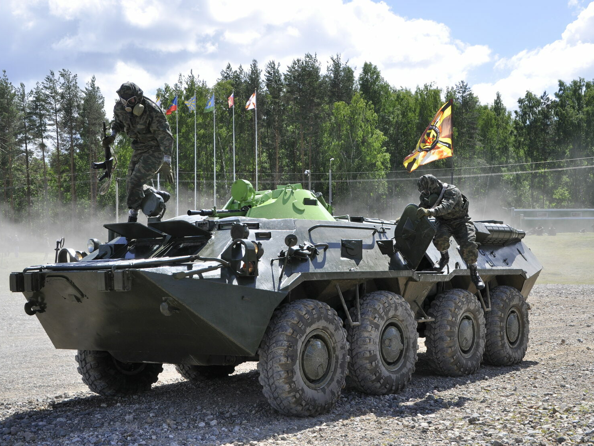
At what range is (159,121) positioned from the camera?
738cm

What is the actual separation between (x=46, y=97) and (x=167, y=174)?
43.2 meters

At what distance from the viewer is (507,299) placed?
9.67 metres

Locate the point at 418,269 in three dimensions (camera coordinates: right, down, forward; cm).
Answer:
(145, 56, 816)

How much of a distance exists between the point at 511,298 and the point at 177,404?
5.29 m

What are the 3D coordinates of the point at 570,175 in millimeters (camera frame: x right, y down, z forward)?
(20789, -3618, 51894)

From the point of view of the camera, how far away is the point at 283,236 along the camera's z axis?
641 centimetres

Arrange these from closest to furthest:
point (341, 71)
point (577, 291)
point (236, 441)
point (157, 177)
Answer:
point (236, 441)
point (577, 291)
point (157, 177)
point (341, 71)

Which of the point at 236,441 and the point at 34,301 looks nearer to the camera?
the point at 236,441

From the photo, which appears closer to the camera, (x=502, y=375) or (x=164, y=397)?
(x=164, y=397)

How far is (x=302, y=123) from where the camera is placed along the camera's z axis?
4625cm

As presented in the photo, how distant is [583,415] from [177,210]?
3503 centimetres

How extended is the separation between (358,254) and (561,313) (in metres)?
10.5

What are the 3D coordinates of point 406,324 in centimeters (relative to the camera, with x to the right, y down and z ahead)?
(118, 109, 738)

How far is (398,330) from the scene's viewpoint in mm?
7342

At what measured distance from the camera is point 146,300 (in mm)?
5679

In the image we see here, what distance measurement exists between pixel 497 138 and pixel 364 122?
50.2 feet

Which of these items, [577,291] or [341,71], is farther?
[341,71]

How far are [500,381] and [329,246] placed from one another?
9.79 ft

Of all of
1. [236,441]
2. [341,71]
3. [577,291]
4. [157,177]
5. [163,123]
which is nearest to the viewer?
[236,441]

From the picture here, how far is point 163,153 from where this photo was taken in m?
7.47

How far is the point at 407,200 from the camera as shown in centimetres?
4866

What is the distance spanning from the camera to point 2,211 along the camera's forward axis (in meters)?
50.2
